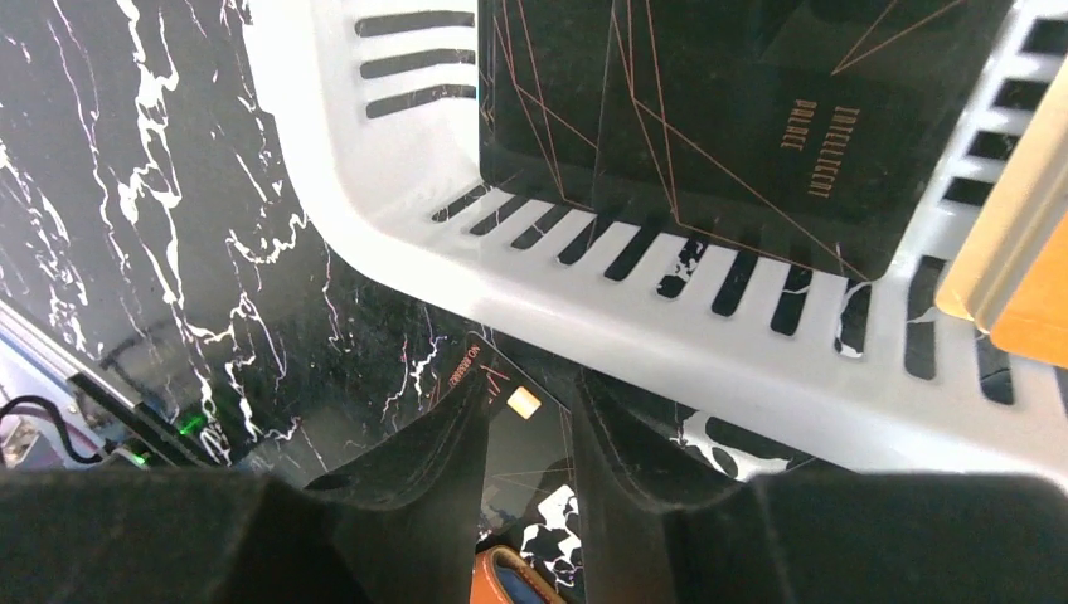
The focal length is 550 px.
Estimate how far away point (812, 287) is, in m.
0.094
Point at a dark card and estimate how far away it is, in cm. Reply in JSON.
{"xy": [783, 101], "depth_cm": 8.7}
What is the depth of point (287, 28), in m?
0.090
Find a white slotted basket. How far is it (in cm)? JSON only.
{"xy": [383, 169], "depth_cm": 11.0}
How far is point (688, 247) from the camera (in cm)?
10.4
